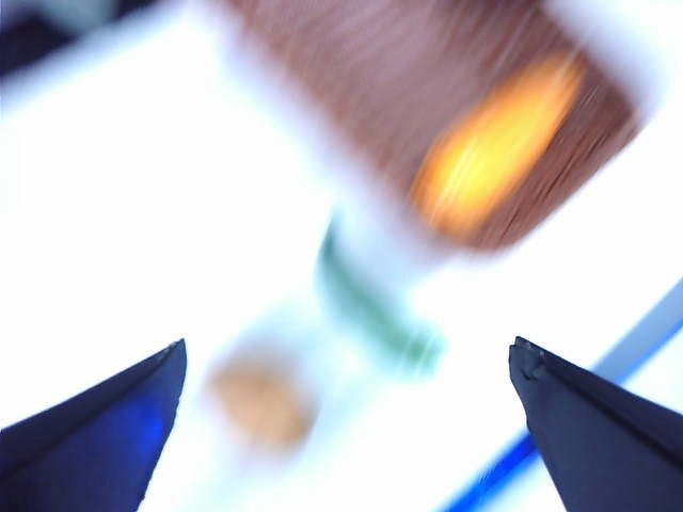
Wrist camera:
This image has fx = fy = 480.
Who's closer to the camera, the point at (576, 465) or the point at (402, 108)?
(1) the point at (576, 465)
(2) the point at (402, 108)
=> (1) the point at (576, 465)
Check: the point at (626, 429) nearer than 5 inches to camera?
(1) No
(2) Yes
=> (2) Yes
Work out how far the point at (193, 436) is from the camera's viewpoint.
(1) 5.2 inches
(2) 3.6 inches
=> (2) 3.6 inches
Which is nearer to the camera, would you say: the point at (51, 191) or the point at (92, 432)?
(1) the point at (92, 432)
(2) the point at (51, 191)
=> (1) the point at (92, 432)
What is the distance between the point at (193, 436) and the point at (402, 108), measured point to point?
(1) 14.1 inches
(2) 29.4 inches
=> (1) 14.1 inches
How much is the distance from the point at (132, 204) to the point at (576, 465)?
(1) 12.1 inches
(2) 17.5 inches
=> (2) 17.5 inches
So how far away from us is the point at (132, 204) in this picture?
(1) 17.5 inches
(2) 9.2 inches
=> (1) 17.5 inches
